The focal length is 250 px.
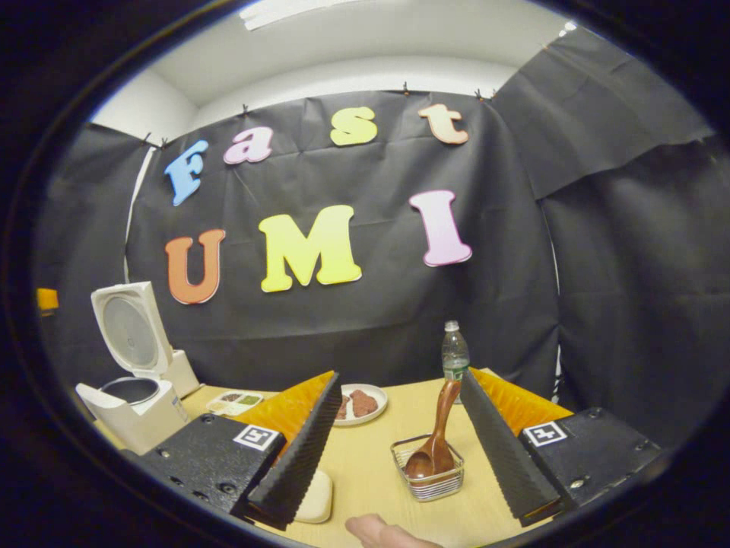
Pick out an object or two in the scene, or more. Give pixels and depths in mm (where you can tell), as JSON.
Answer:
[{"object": "cooker", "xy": [133, 407]}, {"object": "water bottle", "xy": [454, 356]}, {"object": "divided sauce dish", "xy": [235, 399], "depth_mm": 549}, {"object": "brown wooden spoon", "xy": [437, 438], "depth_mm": 216}, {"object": "wooden table", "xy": [372, 457], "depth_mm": 305}, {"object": "small wire chopstick holder", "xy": [430, 481]}]

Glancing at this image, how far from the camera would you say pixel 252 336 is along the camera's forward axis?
74.6cm

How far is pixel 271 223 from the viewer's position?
0.809m

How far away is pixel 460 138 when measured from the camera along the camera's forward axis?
2.641 ft

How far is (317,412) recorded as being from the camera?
0.097 m

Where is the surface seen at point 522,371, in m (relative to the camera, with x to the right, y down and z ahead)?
(0.611, 0.439, 0.741)

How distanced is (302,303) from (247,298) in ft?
0.666

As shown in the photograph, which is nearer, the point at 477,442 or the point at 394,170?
the point at 477,442

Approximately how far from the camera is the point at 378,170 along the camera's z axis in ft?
2.685

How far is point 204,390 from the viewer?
24.00 inches

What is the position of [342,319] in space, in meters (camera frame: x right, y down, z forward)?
(-0.073, 0.162, 0.758)

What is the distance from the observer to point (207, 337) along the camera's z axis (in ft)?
2.396

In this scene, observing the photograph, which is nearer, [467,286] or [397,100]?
[467,286]

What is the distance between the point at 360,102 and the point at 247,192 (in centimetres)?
65.9

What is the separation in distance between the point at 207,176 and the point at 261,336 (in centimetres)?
78.6

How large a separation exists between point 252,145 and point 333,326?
0.892 meters

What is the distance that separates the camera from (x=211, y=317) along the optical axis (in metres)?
0.745

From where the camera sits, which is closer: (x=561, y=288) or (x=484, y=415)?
(x=484, y=415)
